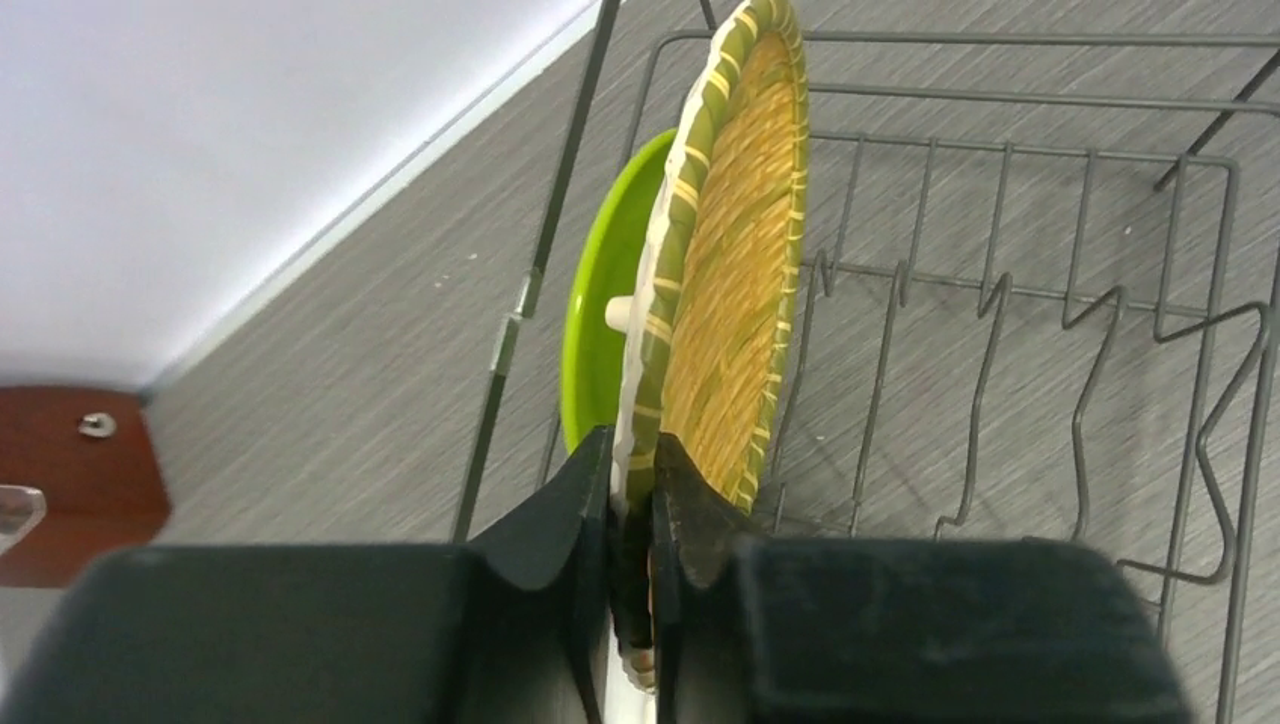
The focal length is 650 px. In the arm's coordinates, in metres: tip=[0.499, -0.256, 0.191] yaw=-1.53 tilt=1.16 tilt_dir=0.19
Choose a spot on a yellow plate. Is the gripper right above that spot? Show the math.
Yellow plate: pixel (732, 272)
Going straight down, the gripper lands at: (745, 490)
Offset right in the image ≈ 0.021 m
Offset up in the image ≈ 0.051 m
Image right, in the arm's axes = (cos(yaw), sin(yaw)) = (cos(-1.53), sin(-1.53)) = (0.041, -0.999)
Image up, in the arm's axes = (-sin(yaw), cos(yaw)) = (0.999, 0.041)
Move = offset right × image right + offset up × image up = 0.021 × (0.041, -0.999) + 0.051 × (0.999, 0.041) = (0.052, -0.019) m
New position = tip + move = (0.499, -0.256) + (0.052, -0.019) = (0.551, -0.275) m
Distance to move = √(0.052² + (-0.019)²) = 0.055 m
Lined up (within 0.02 m)? 0.055 ≥ 0.02, so no
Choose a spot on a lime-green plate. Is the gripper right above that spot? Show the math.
Lime-green plate: pixel (596, 347)
Going straight down, the gripper lands at: (745, 490)
Offset right in the image ≈ -0.017 m
Offset up in the image ≈ 0.031 m
Image right, in the arm's axes = (cos(yaw), sin(yaw)) = (cos(-1.53), sin(-1.53)) = (0.041, -0.999)
Image up, in the arm's axes = (-sin(yaw), cos(yaw)) = (0.999, 0.041)
Move = offset right × image right + offset up × image up = -0.017 × (0.041, -0.999) + 0.031 × (0.999, 0.041) = (0.030, 0.018) m
New position = tip + move = (0.499, -0.256) + (0.030, 0.018) = (0.529, -0.238) m
Distance to move = √(0.030² + 0.018²) = 0.035 m
Lined up (within 0.02 m)? 0.035 ≥ 0.02, so no
